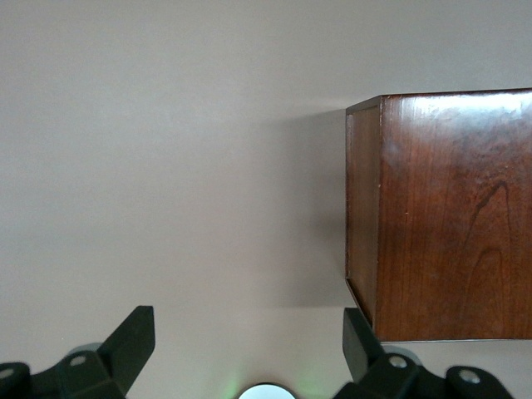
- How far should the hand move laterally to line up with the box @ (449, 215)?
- right 249mm
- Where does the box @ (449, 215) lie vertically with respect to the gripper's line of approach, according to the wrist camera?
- up 23mm
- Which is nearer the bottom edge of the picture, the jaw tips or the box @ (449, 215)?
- the jaw tips
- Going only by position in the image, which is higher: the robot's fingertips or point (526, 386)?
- the robot's fingertips
